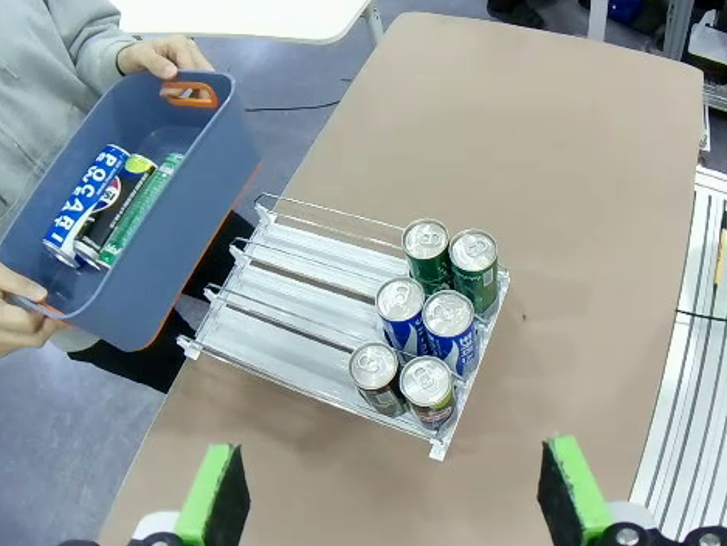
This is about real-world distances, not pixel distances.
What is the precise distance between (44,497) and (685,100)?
213.2cm

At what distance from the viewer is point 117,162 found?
24.25 inches

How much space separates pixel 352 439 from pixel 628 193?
51.0 cm

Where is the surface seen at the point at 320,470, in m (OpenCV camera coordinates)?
(-0.053, 0.235, 0.637)

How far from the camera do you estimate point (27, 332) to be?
46.6cm

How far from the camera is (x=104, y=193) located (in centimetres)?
59.3

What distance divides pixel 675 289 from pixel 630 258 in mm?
75

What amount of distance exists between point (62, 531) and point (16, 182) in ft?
4.821

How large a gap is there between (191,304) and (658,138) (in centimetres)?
156.4

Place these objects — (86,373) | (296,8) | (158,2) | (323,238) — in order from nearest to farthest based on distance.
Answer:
(323,238) < (296,8) < (158,2) < (86,373)

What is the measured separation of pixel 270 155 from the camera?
2177mm

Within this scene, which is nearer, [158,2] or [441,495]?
[441,495]

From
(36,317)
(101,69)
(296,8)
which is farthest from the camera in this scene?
(296,8)

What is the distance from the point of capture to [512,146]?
0.810 metres

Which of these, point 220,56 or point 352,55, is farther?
point 220,56

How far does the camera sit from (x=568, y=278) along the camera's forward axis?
2.268ft

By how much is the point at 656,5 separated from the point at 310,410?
2465mm

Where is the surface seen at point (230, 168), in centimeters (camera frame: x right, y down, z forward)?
(-15.4, -12.0, 62.6)

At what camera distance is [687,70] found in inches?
32.43

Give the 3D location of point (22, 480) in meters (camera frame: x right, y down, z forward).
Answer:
(-1.242, 0.738, 1.660)

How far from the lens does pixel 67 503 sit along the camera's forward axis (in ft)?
5.223

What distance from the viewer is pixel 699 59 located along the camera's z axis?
1702mm

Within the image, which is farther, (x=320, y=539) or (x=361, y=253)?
(x=361, y=253)
